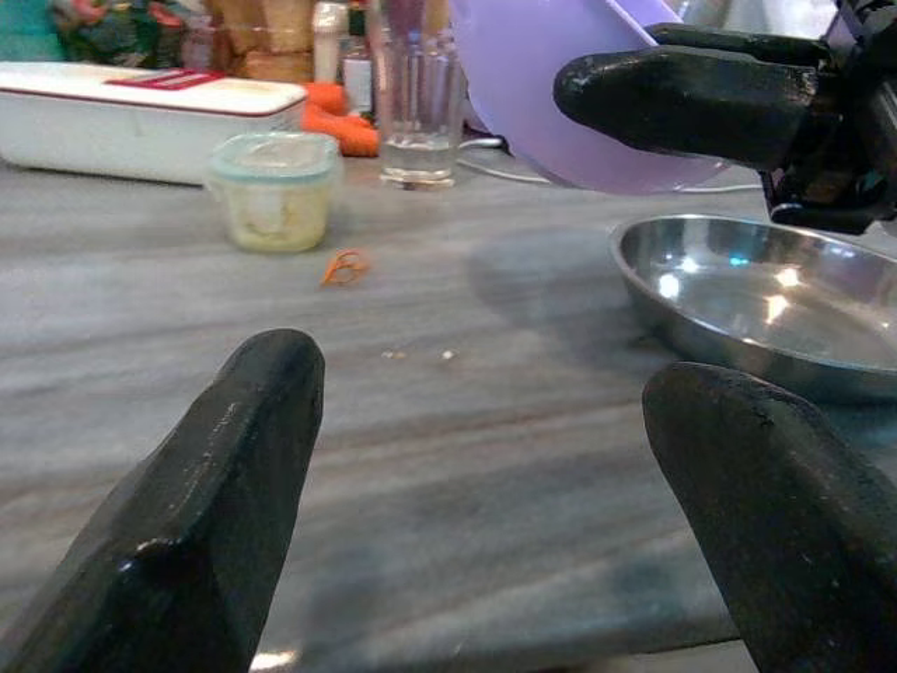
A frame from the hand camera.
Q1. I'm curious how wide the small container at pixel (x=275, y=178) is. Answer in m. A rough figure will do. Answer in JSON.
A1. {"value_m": 0.06}

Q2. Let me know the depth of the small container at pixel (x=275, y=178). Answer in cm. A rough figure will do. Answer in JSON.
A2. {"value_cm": 28}

